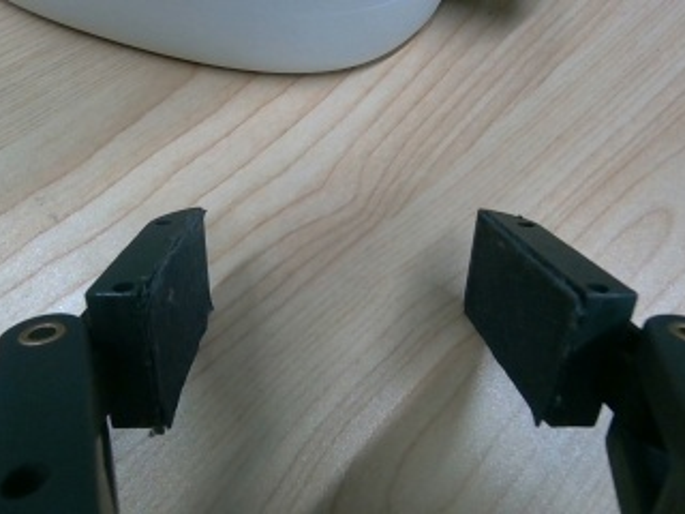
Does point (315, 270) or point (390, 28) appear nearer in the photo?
point (315, 270)

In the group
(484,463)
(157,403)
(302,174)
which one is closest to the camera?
(157,403)

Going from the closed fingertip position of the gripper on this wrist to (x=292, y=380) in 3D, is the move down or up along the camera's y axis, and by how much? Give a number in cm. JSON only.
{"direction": "down", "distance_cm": 2.0}

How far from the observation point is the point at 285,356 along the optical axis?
3.96 inches

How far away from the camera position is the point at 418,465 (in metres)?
0.094

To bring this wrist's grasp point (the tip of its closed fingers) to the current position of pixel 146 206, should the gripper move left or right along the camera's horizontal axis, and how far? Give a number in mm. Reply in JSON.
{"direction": "left", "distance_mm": 51}

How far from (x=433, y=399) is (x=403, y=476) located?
0.017 meters

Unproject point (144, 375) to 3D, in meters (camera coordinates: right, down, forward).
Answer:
(-0.030, 0.018, 0.067)

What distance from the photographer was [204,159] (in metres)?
0.121

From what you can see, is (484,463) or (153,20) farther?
(153,20)

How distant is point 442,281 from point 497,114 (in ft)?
0.188

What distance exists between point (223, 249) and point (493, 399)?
69mm

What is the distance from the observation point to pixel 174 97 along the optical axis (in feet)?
0.426

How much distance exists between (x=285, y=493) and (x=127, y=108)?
0.354 feet

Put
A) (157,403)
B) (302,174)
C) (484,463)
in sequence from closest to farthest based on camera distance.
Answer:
(157,403) < (484,463) < (302,174)

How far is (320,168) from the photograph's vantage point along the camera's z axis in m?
0.123

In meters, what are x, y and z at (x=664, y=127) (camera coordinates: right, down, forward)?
(0.093, -0.037, 0.140)

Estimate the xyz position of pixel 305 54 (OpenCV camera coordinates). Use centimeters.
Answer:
(-1.1, -5.7, 12.9)

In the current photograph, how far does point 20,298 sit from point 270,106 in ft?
0.266

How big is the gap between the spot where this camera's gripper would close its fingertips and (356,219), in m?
0.017

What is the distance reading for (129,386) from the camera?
2.67 inches

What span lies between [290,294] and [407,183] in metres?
0.044

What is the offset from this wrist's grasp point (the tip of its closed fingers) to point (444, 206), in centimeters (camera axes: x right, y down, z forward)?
(2.4, -1.9, 0.9)

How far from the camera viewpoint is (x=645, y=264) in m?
0.119

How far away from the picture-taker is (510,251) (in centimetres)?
8.4

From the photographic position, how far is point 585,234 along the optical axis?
0.122 meters
